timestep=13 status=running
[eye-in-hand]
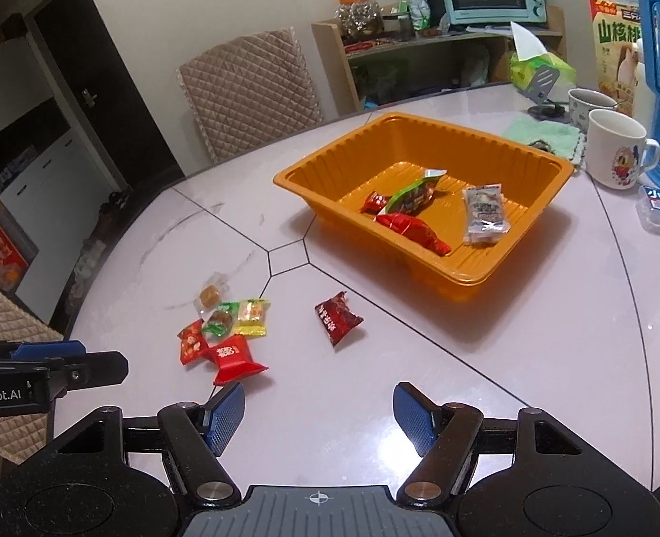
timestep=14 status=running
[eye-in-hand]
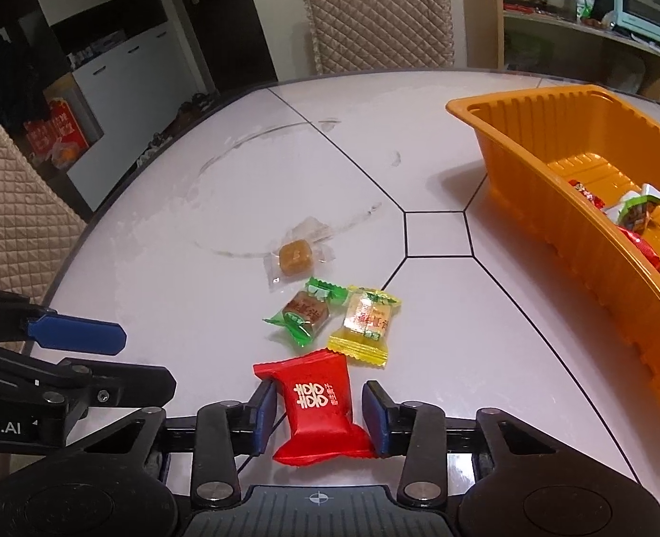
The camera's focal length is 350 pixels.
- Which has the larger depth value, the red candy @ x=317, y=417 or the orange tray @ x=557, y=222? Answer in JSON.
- {"value": "orange tray"}
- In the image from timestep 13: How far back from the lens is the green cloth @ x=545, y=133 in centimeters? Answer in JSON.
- {"value_cm": 42.4}
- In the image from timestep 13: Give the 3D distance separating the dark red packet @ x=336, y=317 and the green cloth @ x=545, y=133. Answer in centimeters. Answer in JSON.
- {"value_cm": 41.1}
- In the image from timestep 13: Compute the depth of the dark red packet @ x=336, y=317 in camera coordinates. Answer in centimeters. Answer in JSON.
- {"value_cm": 30.8}
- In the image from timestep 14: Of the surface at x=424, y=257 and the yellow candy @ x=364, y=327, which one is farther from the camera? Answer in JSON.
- {"value": "surface at x=424, y=257"}
